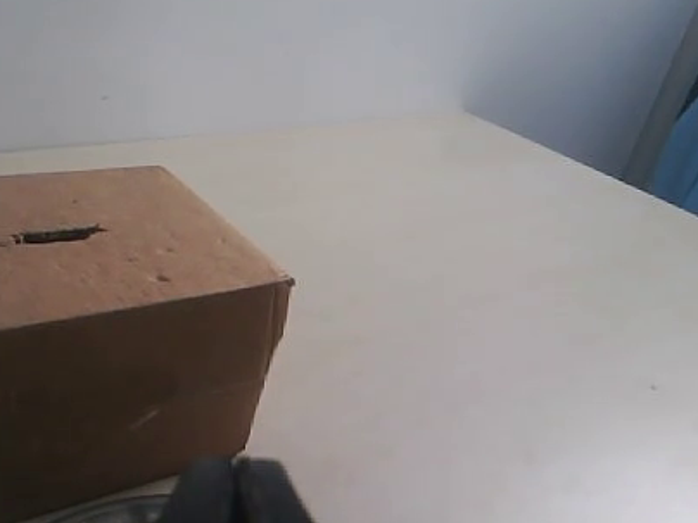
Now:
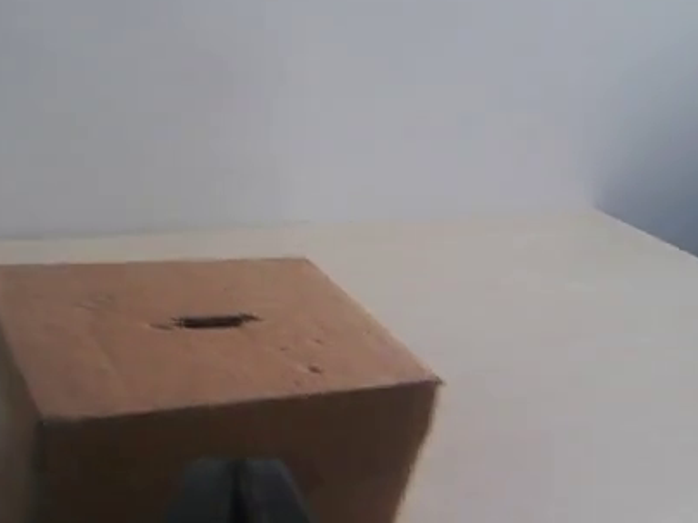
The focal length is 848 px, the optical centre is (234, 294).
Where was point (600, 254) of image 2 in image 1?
[465, 154]
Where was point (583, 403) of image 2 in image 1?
[446, 298]
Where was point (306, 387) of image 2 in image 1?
[154, 298]
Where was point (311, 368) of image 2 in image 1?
[160, 277]
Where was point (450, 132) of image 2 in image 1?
[315, 34]
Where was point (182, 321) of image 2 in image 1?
[21, 237]
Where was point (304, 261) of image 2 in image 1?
[159, 169]
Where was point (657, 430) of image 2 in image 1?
[515, 320]
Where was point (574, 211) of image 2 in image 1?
[441, 113]
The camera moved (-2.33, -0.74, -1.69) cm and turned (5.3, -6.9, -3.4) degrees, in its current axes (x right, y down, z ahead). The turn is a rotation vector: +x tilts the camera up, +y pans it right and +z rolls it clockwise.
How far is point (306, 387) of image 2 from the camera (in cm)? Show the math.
Same point in image 1: (154, 298)
Lens distortion: small
Without the rotation = (154, 298) rotated by (-5.3, 6.9, 3.4) degrees = (254, 375)
Parallax in x = 254 - 306 = -52 px
Pixels from centre = 254 - 234 = 20 px
Depth = (focal length * move right - pixels from centre * move ahead) / parallax = (848 * (-2.33) - 20 * (-1.69)) / (-52) = (-1975.84 - (-33.8)) / (-52) = -1942.04 / (-52) = 37.3 cm
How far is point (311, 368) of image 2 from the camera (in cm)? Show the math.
Same point in image 1: (160, 277)
Lens distortion: small
Without the rotation = (160, 277) rotated by (-5.3, 6.9, 3.4) degrees = (261, 354)
Parallax in x = 261 - 311 = -50 px
Pixels from centre = 261 - 234 = 27 px
Depth = (focal length * move right - pixels from centre * move ahead) / parallax = (848 * (-2.33) - 27 * (-1.69)) / (-50) = (-1975.84 - (-45.63)) / (-50) = -1930.21 / (-50) = 38.6 cm
